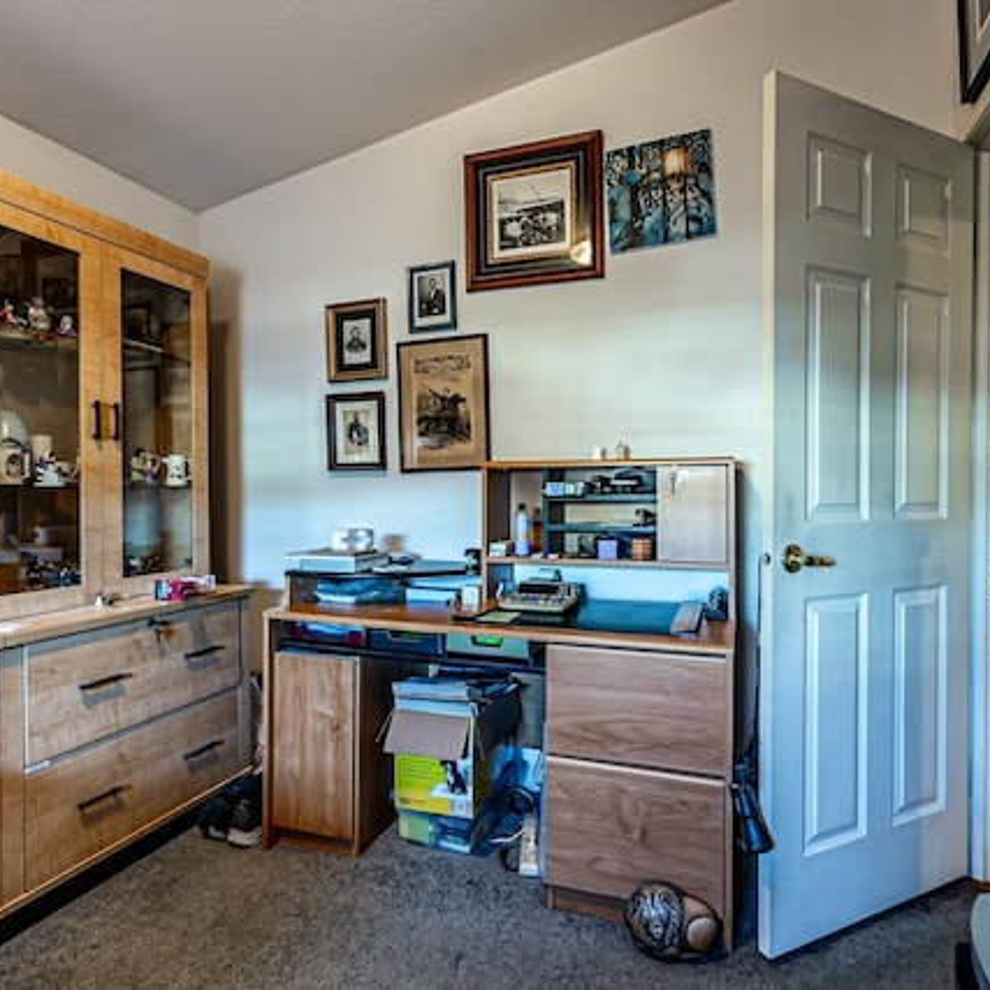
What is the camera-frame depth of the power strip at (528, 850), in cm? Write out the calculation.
Opposite edges: (529, 815), (528, 877)
True size across the view ≈ 19.6 cm
Size in pixels = √((529 − 528)² + (877 − 815)²) = 62 px
Focal length ≈ 650 px
Depth = focal length × true size ÷ size in pixels = 650 × 19.6 ÷ 62 = 205.5 cm
